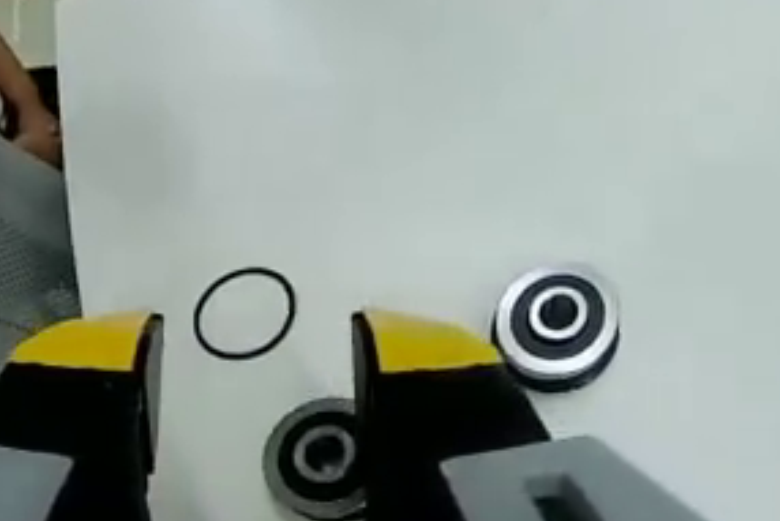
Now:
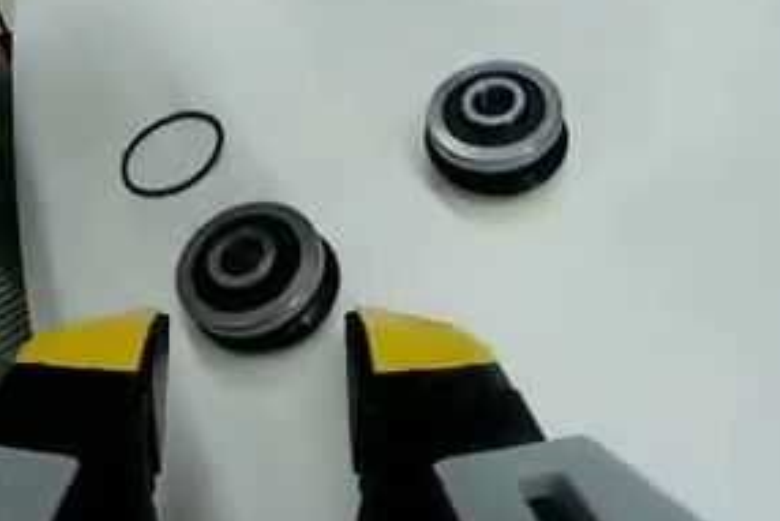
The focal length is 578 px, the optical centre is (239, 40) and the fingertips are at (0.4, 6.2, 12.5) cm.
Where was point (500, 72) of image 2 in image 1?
[565, 276]
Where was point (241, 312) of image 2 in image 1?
[324, 501]
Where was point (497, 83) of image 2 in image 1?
[557, 292]
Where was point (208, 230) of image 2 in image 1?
[292, 420]
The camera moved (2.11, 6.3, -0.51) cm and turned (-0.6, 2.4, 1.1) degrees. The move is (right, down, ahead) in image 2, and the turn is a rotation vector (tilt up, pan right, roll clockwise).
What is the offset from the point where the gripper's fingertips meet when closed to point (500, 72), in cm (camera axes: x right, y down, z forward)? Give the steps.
In image 1: (565, 276)
Lens distortion: too large to triangulate
Estimated depth ≈ 16.4 cm
Right of the camera ≈ 8.0 cm
Down from the camera ≈ 1.0 cm
From the fingertips = (right, down, depth) − fingertips = (8.0, 1.0, 16.4) − (0.4, 6.2, 12.5) = (7.6, -5.2, 3.9) cm
Between the fingers? no
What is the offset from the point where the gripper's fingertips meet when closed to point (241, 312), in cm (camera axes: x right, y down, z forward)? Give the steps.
In image 1: (324, 501)
Lens distortion: too large to triangulate
Estimated depth ≈ 13.4 cm
Right of the camera ≈ 0.0 cm
Down from the camera ≈ 6.8 cm
From the fingertips = (right, down, depth) − fingertips = (0.0, 6.8, 13.4) − (0.4, 6.2, 12.5) = (-0.4, 0.6, 0.9) cm
Between the fingers? maybe
